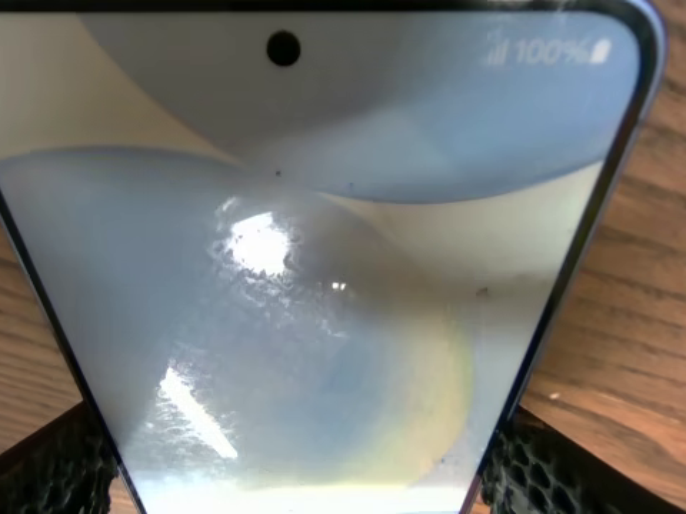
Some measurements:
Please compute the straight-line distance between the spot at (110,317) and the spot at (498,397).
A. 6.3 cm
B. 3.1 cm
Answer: A
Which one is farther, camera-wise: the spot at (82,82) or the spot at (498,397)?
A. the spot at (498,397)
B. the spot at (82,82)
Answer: A
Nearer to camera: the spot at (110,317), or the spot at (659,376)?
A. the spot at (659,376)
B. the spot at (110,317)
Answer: B
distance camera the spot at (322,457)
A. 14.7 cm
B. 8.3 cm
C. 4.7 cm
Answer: B
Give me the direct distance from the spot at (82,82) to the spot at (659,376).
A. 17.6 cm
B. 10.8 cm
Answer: B
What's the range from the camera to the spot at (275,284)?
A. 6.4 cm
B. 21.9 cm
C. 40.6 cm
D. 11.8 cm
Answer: A
